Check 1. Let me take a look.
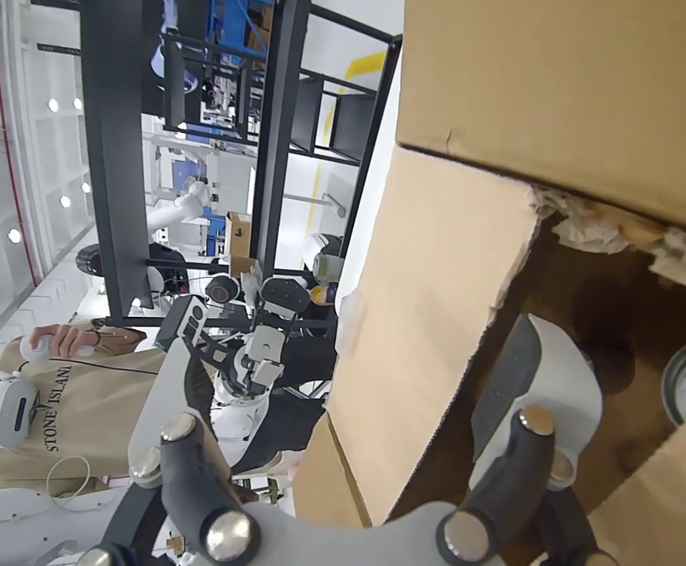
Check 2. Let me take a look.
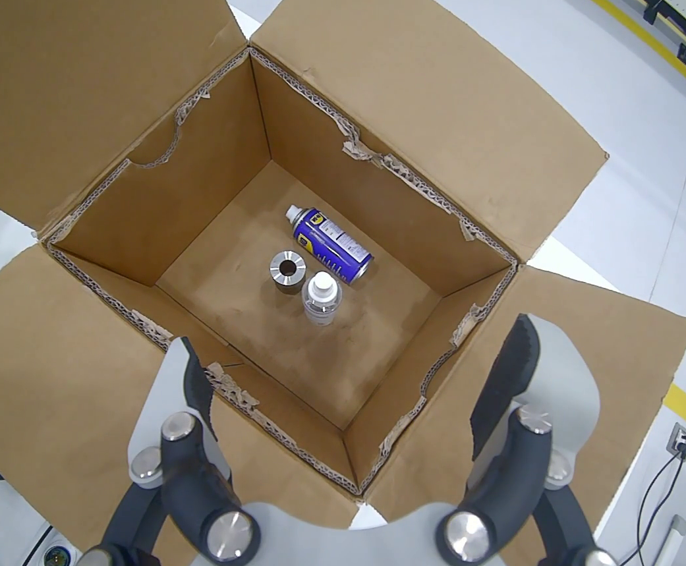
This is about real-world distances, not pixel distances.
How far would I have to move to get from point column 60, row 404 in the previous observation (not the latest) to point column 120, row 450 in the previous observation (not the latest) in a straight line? 18.3 cm
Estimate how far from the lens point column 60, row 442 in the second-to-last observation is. 63.8 cm
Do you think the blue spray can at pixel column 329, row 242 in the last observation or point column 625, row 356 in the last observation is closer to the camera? Point column 625, row 356 in the last observation
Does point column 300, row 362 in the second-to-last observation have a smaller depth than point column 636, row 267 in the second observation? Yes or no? Yes
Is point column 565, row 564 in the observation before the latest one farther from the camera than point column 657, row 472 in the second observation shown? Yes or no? No
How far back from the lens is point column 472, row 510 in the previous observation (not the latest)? 5.7 cm
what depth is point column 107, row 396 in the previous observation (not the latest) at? 68.7 cm
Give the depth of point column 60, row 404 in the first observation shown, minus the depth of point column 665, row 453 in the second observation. -33.1 cm
